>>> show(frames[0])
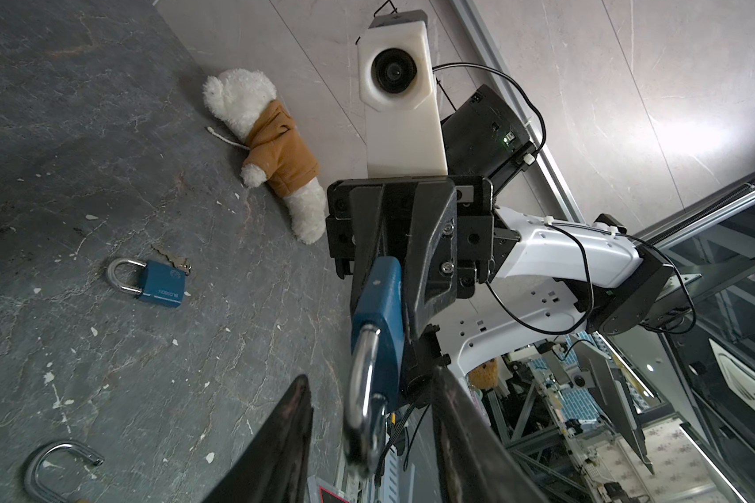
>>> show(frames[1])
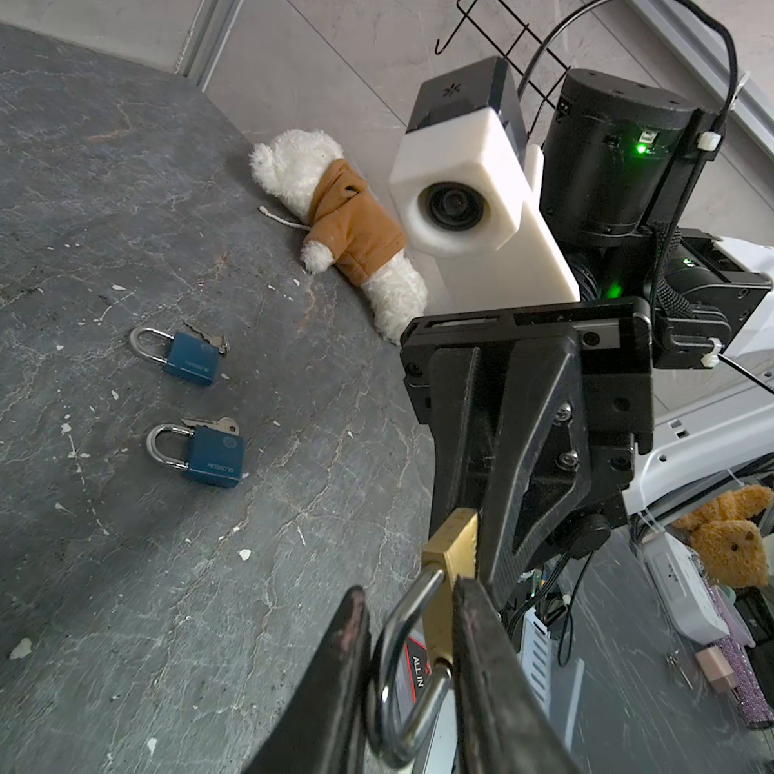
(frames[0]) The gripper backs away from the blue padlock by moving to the right.
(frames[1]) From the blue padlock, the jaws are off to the right as seen in the photo.
